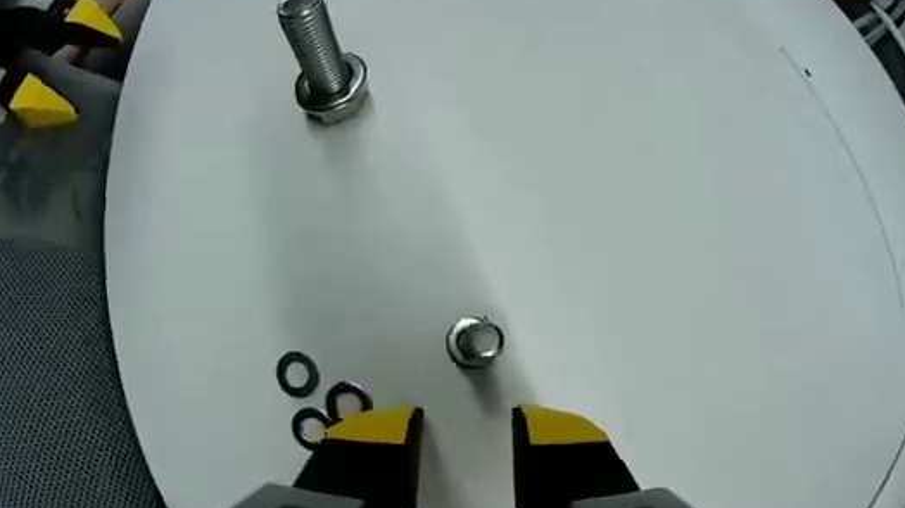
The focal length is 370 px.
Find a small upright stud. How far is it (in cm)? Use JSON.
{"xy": [475, 342], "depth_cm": 13.9}
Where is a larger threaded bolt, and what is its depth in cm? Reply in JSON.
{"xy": [315, 50], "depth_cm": 12.7}
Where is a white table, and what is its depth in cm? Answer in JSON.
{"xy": [653, 149], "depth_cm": 16.4}
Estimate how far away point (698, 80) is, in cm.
18.0
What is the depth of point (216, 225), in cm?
15.5
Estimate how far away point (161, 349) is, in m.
0.137
